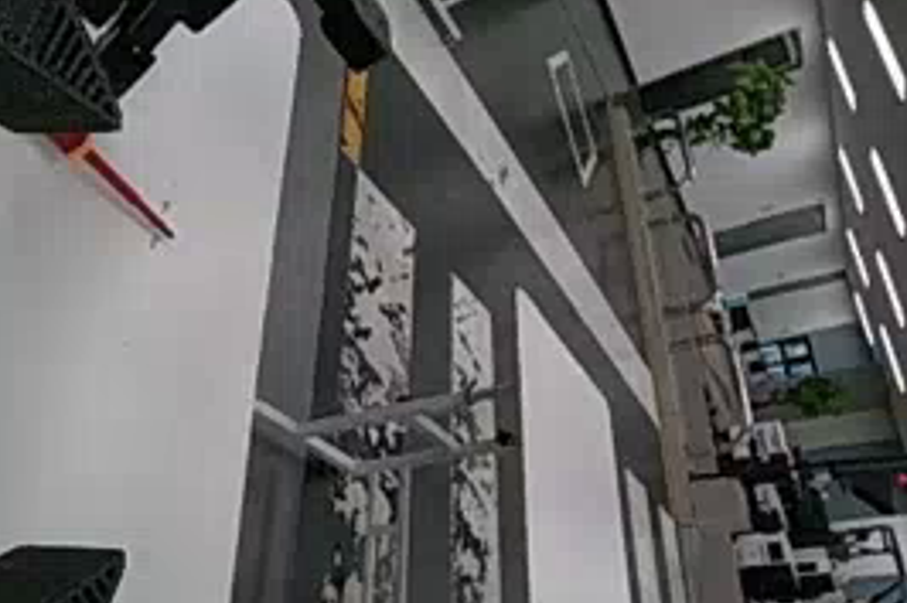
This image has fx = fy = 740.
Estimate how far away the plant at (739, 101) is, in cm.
755.7
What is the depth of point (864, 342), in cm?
943.6
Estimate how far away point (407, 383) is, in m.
2.552
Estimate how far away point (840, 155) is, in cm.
886.7
